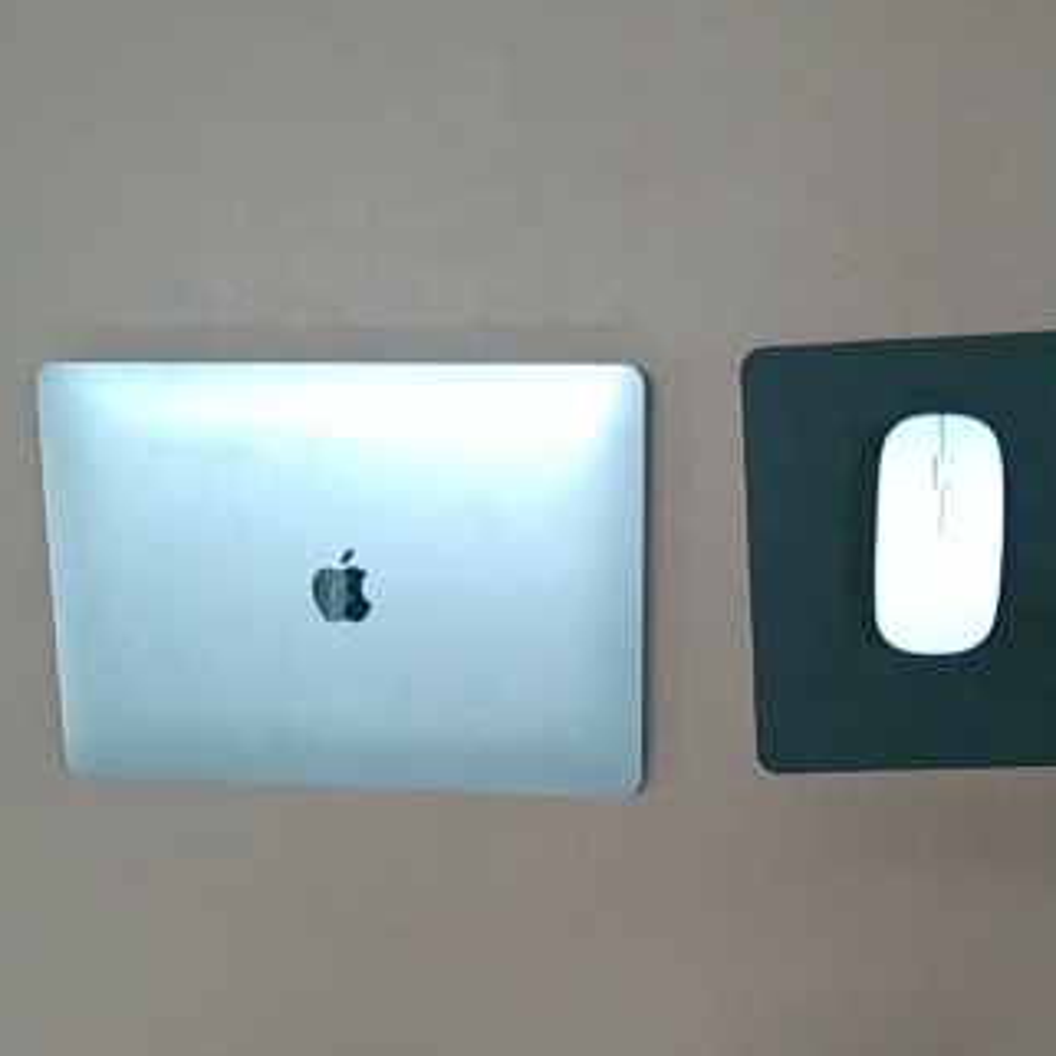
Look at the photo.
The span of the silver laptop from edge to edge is 21.1 cm.
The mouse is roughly 5.9 cm across.
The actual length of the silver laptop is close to 30.5 cm.
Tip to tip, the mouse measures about 11.3 cm.
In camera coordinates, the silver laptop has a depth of 63.7 cm.
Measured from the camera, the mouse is 59.1 cm away.
